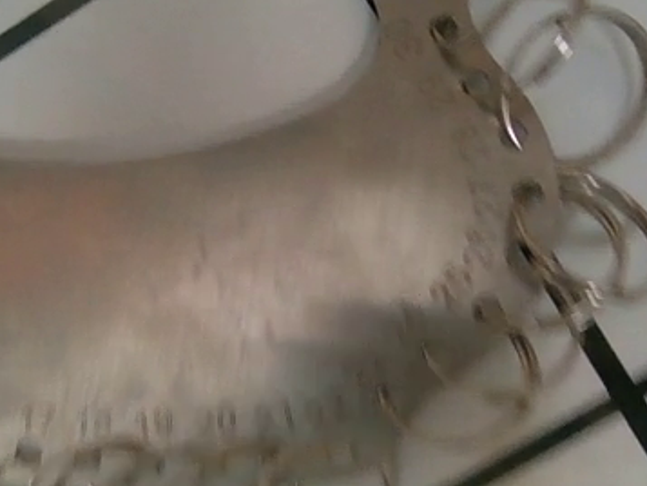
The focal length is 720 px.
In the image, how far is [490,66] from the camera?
117 mm

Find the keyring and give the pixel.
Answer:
(147, 272)

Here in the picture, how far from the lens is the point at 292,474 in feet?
0.36

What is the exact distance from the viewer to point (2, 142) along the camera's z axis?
0.390 ft

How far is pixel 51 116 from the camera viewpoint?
119mm

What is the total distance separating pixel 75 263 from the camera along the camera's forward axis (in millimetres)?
116

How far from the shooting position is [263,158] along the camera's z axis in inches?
4.61

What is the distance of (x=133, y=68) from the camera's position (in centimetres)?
11.9

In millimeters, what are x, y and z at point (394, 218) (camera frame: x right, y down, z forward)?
(11, -4, 115)

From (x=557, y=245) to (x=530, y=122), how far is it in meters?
0.02

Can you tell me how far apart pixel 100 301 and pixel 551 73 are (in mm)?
80

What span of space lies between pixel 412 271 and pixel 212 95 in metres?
0.04

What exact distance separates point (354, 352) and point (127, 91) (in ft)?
0.19

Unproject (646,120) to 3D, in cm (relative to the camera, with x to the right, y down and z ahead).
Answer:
(5.0, -1.9, 11.6)

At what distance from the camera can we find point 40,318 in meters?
0.12
